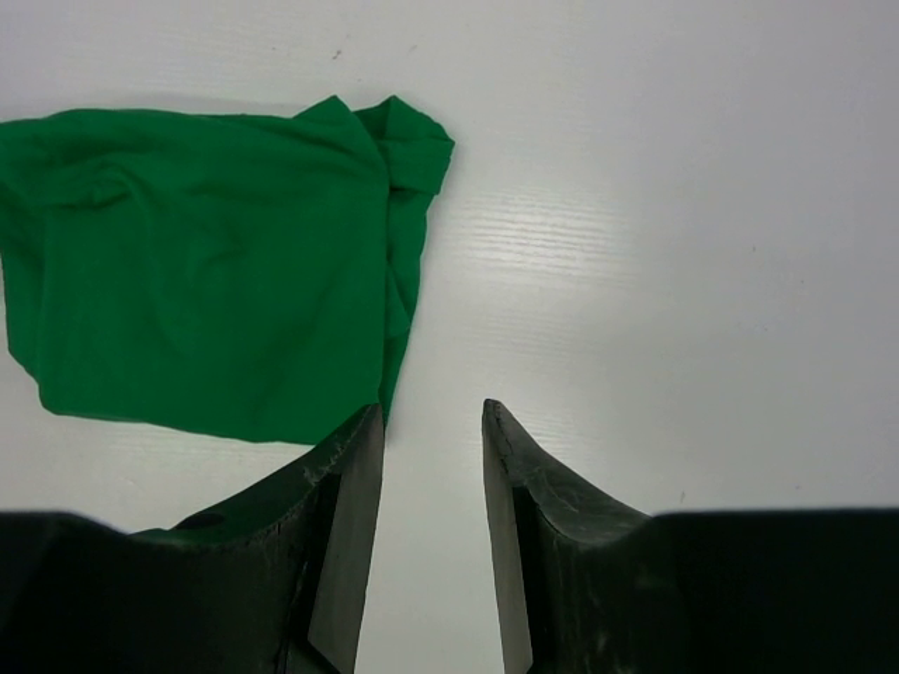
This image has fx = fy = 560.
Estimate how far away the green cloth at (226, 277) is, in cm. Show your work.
Real size ≈ 18.1 cm
Edge pixels: (226, 115), (226, 435)
Size in pixels = 435 − 115 = 320 px
Depth = focal length × real size / size in pixels = 560 × 18.1 / 320 = 31.7 cm
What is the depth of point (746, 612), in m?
0.03
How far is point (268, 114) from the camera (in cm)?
32.7
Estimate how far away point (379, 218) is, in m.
0.32
